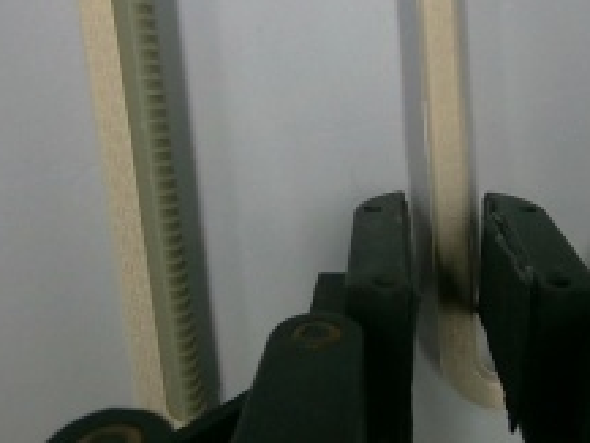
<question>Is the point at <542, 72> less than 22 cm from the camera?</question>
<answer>yes</answer>
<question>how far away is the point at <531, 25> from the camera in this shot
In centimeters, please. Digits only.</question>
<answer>9.8</answer>
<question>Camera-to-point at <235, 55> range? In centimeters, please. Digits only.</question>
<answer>10.6</answer>
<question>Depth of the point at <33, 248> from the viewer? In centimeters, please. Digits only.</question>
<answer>11.7</answer>
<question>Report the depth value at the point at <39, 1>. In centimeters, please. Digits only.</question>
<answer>10.9</answer>
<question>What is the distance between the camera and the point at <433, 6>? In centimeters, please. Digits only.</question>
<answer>9.7</answer>
